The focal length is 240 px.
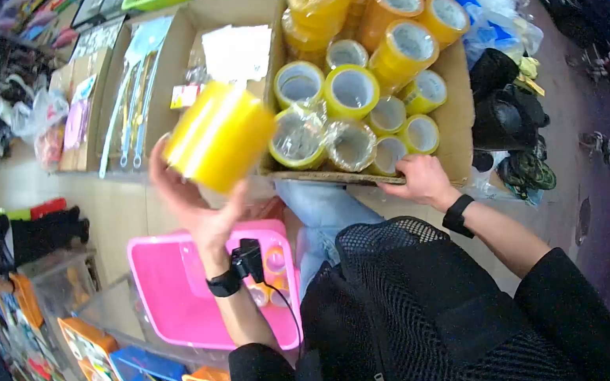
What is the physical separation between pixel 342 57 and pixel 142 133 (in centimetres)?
51.1

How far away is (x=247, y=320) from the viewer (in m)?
0.315

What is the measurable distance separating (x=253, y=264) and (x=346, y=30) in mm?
571

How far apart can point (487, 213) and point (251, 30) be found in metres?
0.656

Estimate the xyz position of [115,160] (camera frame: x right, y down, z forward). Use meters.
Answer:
(-0.564, -0.094, 0.558)

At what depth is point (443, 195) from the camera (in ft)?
1.165

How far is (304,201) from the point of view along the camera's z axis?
0.604 metres

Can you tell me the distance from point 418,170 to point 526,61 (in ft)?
2.051

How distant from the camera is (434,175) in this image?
1.184 ft

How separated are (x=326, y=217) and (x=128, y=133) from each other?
1.826 feet

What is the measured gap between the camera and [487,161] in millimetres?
521

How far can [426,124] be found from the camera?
516 mm

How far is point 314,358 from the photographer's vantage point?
29.5 centimetres

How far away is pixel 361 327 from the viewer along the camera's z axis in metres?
0.272

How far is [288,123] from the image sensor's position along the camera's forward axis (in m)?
0.361

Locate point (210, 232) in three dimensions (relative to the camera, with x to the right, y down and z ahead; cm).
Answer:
(-10.4, 4.6, 25.2)

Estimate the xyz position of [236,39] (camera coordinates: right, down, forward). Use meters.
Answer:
(-0.183, -0.398, 0.534)
